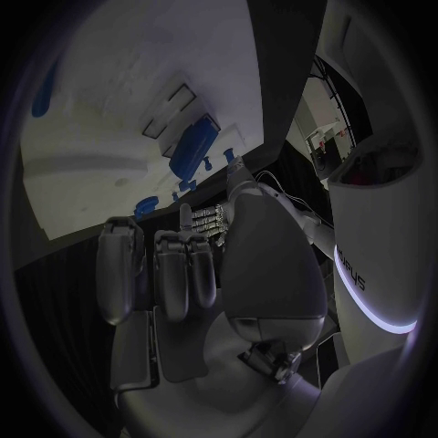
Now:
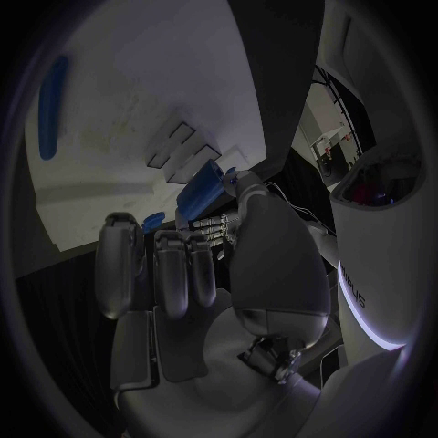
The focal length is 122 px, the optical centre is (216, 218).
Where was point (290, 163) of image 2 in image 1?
[284, 156]
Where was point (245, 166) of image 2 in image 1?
[242, 149]
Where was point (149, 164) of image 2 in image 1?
[144, 132]
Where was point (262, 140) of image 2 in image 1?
[260, 121]
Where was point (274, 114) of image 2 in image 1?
[274, 94]
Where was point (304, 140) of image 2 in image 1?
[299, 133]
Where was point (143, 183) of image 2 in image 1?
[137, 159]
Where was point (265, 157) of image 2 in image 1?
[262, 142]
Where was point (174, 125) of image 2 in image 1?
[175, 88]
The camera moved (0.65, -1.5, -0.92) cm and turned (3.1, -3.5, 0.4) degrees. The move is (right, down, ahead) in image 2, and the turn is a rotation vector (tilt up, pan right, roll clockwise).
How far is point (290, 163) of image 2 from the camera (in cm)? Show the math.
Match in image 1: (284, 156)
Lens distortion: too large to triangulate
Depth ≈ 103.5 cm
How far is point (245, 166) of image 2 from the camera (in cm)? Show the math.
Match in image 1: (242, 149)
Lens distortion: too large to triangulate
Depth ≈ 26.6 cm
